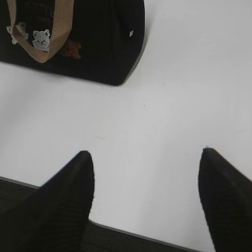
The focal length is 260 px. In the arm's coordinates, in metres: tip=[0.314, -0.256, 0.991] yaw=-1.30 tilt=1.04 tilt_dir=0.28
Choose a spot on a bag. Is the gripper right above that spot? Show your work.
Bag: at (87, 36)
Where the gripper would land: (146, 248)
Offset right in the image ~ -0.088 m
Offset up in the image ~ 0.275 m
Image right, in the arm's axes = (cos(yaw), sin(yaw)) = (cos(-1.30), sin(-1.30)) = (0.267, -0.964)
Image up, in the arm's axes = (-sin(yaw), cos(yaw)) = (0.964, 0.267)
Move = offset right * image right + offset up * image up = -0.088 * (0.267, -0.964) + 0.275 * (0.964, 0.267) = (0.242, 0.158) m
Goal = tip + move = (0.314, -0.256) + (0.242, 0.158) = (0.556, -0.098) m
Length of the move = sqrt(0.242**2 + 0.158**2) = 0.289 m
Lined up (within 0.02 m)? 0.289 >= 0.02, so no
